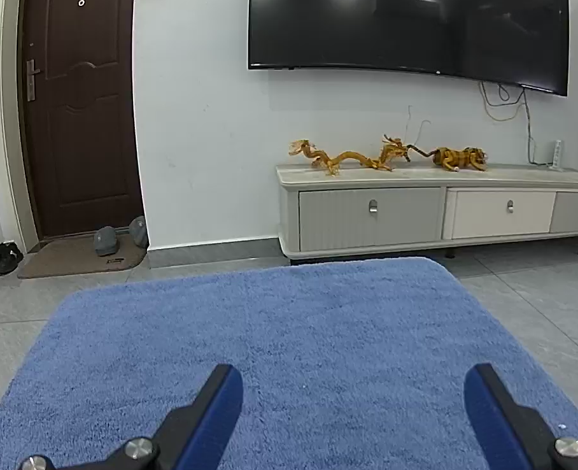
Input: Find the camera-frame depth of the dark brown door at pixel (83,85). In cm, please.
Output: 193.6 cm
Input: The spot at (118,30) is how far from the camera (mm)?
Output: 1849 mm
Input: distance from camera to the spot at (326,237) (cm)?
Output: 145.8 cm
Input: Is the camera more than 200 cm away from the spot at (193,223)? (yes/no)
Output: No
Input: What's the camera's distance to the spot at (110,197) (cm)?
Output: 217.3 cm
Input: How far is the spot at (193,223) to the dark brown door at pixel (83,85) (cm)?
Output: 116.5 cm
